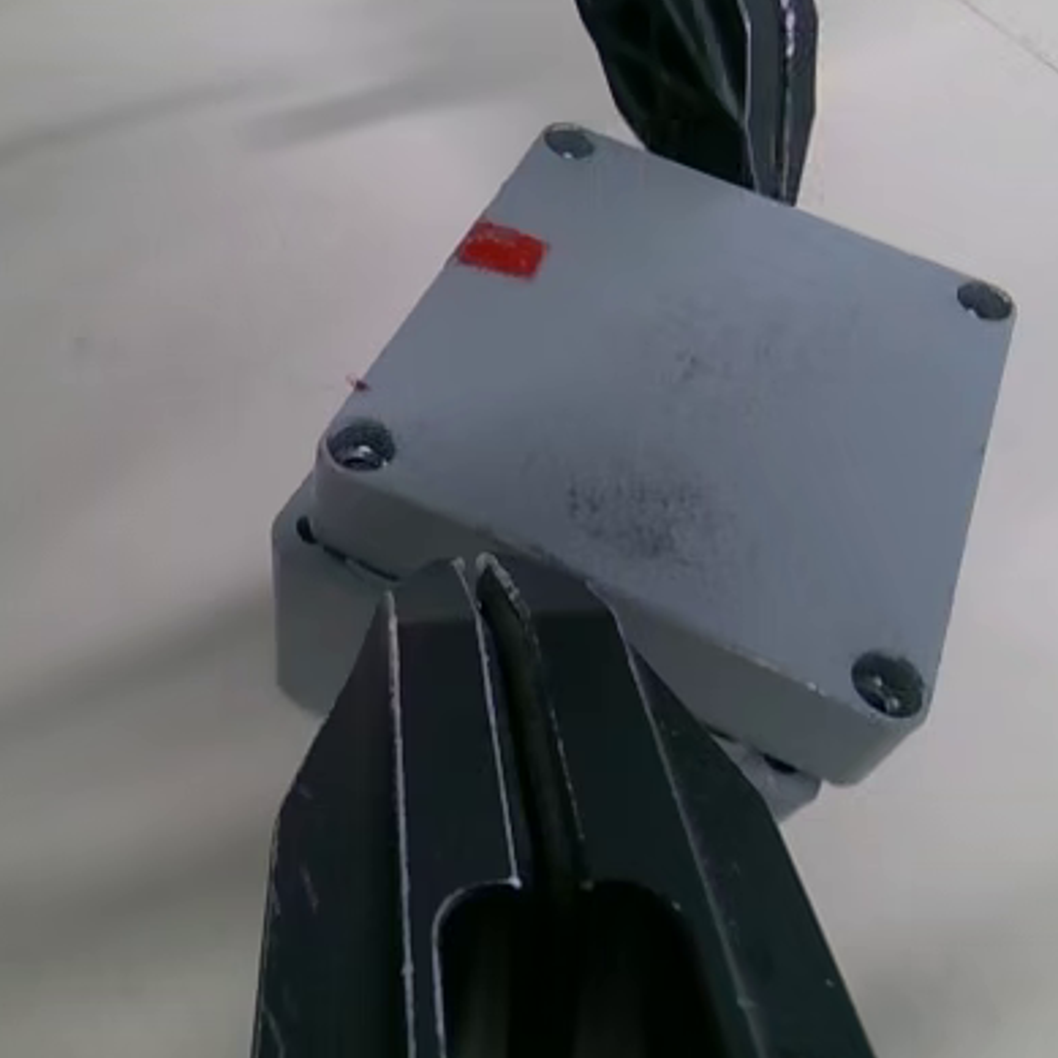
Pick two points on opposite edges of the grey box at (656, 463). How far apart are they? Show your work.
Physical size ≈ 6.5 cm
Opposite edges: (352, 397), (965, 531)
Size in pixels = √((965 - 352)² + (531 - 397)²) = 627 px
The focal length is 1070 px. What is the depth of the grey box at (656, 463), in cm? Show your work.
Distance from the camera = focal length × physical size / size in pixels = 1070 × 6.5 / 627 = 11.1 cm
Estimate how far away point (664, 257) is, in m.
0.133
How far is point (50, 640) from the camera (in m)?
0.164
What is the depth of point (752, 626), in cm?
9.8
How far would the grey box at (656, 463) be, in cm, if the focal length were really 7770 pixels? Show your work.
Distance from the camera = focal length × physical size / size in pixels = 7770 × 6.5 / 627 = 80.6 cm
